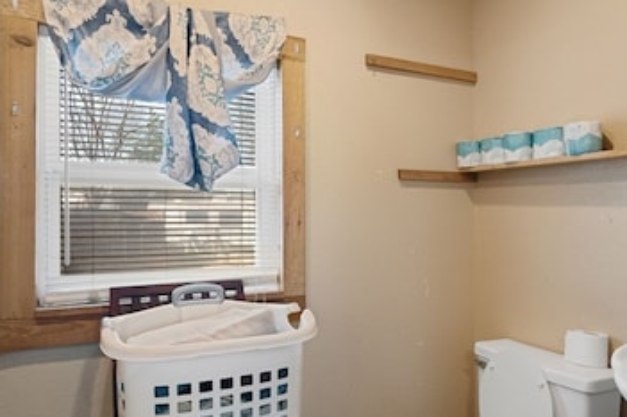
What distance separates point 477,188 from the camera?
2252 millimetres

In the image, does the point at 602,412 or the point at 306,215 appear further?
the point at 306,215

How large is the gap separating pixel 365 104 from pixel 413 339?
40.4 inches

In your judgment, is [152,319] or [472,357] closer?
[152,319]

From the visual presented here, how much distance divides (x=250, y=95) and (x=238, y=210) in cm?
44

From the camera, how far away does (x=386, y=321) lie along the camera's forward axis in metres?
2.07

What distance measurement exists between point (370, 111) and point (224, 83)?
63 centimetres

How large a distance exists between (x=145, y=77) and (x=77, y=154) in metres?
0.33

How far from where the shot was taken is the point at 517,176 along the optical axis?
6.65 feet

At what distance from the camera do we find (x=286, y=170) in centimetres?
189

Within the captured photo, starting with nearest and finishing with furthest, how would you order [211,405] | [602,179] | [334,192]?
[211,405]
[602,179]
[334,192]

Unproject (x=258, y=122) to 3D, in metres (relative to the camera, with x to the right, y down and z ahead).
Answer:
(-0.20, -0.33, 1.92)

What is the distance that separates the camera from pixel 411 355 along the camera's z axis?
6.95 feet

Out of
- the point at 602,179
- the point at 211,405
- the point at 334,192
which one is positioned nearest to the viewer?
the point at 211,405

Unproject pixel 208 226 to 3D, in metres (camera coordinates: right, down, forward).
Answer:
(-0.38, 0.07, 1.86)

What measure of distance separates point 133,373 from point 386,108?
1392 millimetres

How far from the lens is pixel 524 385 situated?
1712 mm

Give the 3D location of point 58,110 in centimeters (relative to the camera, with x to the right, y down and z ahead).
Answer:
(-81, -31, 166)

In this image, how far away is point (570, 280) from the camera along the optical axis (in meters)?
1.79

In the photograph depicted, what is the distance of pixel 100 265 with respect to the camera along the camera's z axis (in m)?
1.73

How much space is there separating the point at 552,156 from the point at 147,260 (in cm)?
150

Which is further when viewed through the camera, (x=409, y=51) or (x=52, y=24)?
(x=409, y=51)

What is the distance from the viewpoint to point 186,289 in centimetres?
160
